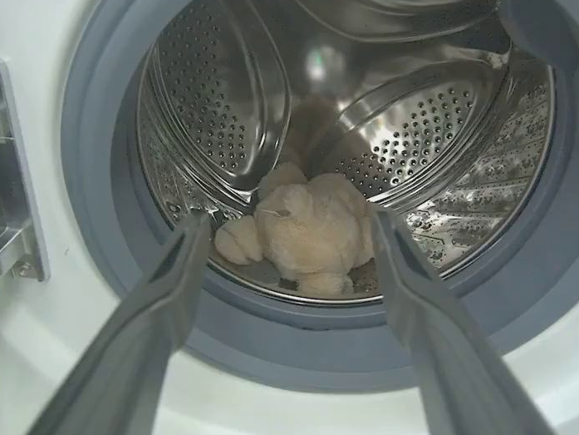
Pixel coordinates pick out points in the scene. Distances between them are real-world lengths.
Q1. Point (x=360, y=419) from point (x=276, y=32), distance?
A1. Straight line: 46.3cm.

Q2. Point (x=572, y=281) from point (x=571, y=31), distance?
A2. Straight line: 15.5cm.

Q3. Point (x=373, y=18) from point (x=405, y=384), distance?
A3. Straight line: 43.3cm.

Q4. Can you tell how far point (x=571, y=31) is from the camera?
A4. That's 19.9cm.

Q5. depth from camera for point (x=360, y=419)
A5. Looks like 34.7cm.

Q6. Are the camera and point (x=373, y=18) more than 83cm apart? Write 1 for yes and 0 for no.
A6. 0

